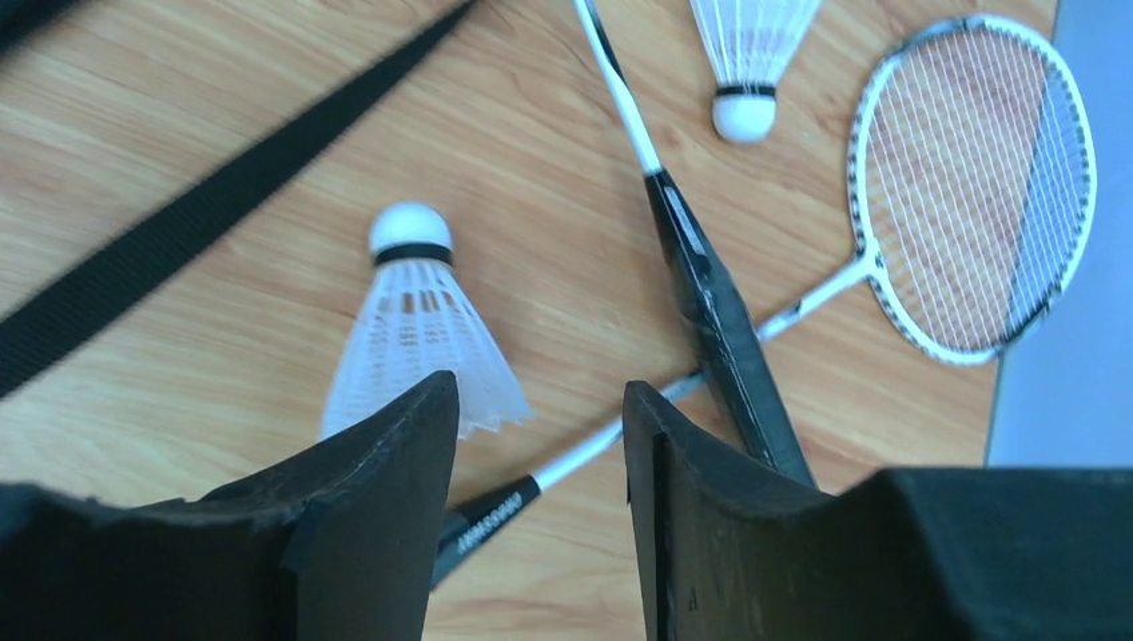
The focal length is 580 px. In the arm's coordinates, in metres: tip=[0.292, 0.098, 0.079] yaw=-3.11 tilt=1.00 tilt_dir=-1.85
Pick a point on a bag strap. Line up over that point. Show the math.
Bag strap: pixel (80, 303)
Going straight down, the gripper lands at: (497, 380)
Offset right in the image ~ -0.114 m
Offset up in the image ~ 0.023 m
Image right, in the arm's axes = (cos(yaw), sin(yaw)) = (cos(-3.11), sin(-3.11)) = (-1.000, -0.032)
Image up, in the arm's axes = (-sin(yaw), cos(yaw)) = (0.032, -1.000)
Move = offset right * image right + offset up * image up = -0.114 * (-1.000, -0.032) + 0.023 * (0.032, -1.000) = (0.115, -0.019) m
New position = tip + move = (0.292, 0.098) + (0.115, -0.019) = (0.407, 0.079) m
Distance to move = sqrt(0.115**2 + (-0.019)**2) = 0.117 m
Lined up already (within 0.02 m)? 0.117 >= 0.02, so no
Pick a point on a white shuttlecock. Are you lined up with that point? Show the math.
White shuttlecock: pixel (418, 334)
Going straight down, the gripper lands at: (497, 380)
Offset right in the image ~ -0.025 m
Offset up in the image ~ 0.014 m
Image right, in the arm's axes = (cos(yaw), sin(yaw)) = (cos(-3.11), sin(-3.11)) = (-1.000, -0.032)
Image up, in the arm's axes = (-sin(yaw), cos(yaw)) = (0.032, -1.000)
Move = offset right * image right + offset up * image up = -0.025 * (-1.000, -0.032) + 0.014 * (0.032, -1.000) = (0.025, -0.013) m
New position = tip + move = (0.292, 0.098) + (0.025, -0.013) = (0.317, 0.085) m
Distance to move = sqrt(0.025**2 + (-0.013)**2) = 0.028 m
Lined up (within 0.02 m)? 0.028 >= 0.02, so no
